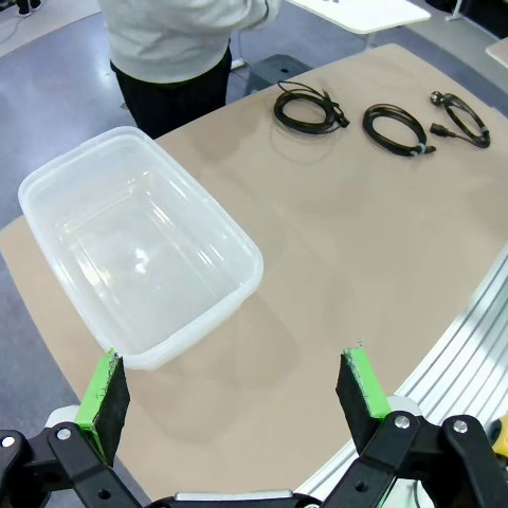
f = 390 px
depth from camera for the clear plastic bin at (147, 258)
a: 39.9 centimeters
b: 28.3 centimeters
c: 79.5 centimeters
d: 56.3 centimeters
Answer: d
